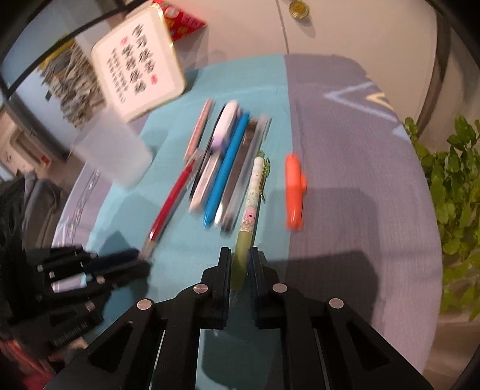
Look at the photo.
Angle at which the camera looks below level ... 57 deg
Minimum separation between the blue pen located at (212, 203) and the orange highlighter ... 5.0 centimetres
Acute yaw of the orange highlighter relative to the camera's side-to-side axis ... 85 deg
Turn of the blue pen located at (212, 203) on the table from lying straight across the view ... 74 deg
